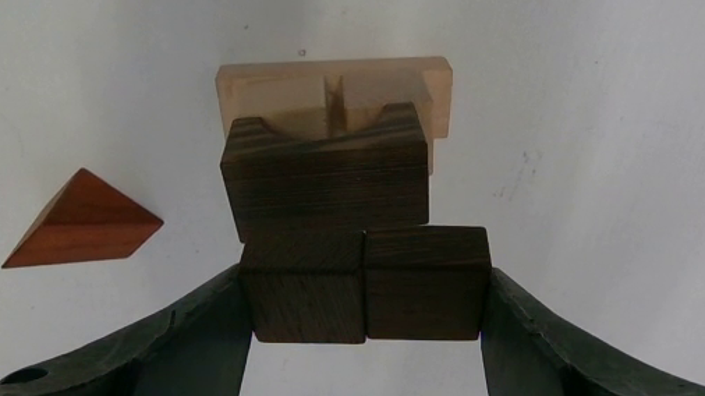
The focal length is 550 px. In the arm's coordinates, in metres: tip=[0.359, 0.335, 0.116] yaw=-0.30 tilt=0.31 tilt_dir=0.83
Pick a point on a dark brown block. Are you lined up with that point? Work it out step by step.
Dark brown block: pixel (428, 271)
Spot straight below the gripper: (366, 273)
Offset right in the picture ~ 0.014 m
Offset up in the picture ~ 0.014 m
Picture right, in the arm's axes = (cos(yaw), sin(yaw)) = (cos(-0.30), sin(-0.30)) = (0.955, -0.296)
Picture up, in the arm's axes = (-sin(yaw), cos(yaw)) = (0.296, 0.955)
Move = offset right * picture right + offset up * picture up = 0.014 * (0.955, -0.296) + 0.014 * (0.296, 0.955) = (0.018, 0.009) m
Target = tip + move = (0.359, 0.335) + (0.018, 0.009) = (0.377, 0.344) m
Length of the move = sqrt(0.018**2 + 0.009**2) = 0.02012 m
Lined up (within 0.02 m)? 0.02012 >= 0.02, so no
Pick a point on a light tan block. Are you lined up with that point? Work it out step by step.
Light tan block: pixel (293, 103)
Spot straight below the gripper: (366, 273)
Offset right in the picture ~ -0.018 m
Offset up in the picture ~ 0.025 m
Picture right, in the arm's axes = (cos(yaw), sin(yaw)) = (cos(-0.30), sin(-0.30)) = (0.955, -0.296)
Picture up, in the arm's axes = (-sin(yaw), cos(yaw)) = (0.296, 0.955)
Move = offset right * picture right + offset up * picture up = -0.018 * (0.955, -0.296) + 0.025 * (0.296, 0.955) = (-0.010, 0.029) m
Target = tip + move = (0.359, 0.335) + (-0.010, 0.029) = (0.349, 0.364) m
Length of the move = sqrt((-0.010)**2 + 0.029**2) = 0.031 m
Lined up (within 0.02 m)? 0.031 >= 0.02, so no
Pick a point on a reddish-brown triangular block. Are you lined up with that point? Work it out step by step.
Reddish-brown triangular block: pixel (91, 222)
Spot straight below the gripper: (366, 273)
Offset right in the picture ~ -0.105 m
Offset up in the picture ~ -0.027 m (measured parallel to the ground, though from here the point appears above the landing spot)
Picture right, in the arm's axes = (cos(yaw), sin(yaw)) = (cos(-0.30), sin(-0.30)) = (0.955, -0.296)
Picture up, in the arm's axes = (-sin(yaw), cos(yaw)) = (0.296, 0.955)
Move = offset right * picture right + offset up * picture up = -0.105 * (0.955, -0.296) + (-0.027) * (0.296, 0.955) = (-0.108, 0.005) m
Target = tip + move = (0.359, 0.335) + (-0.108, 0.005) = (0.251, 0.340) m
Length of the move = sqrt((-0.108)**2 + 0.005**2) = 0.108 m
Lined up (within 0.02 m)? 0.108 >= 0.02, so no
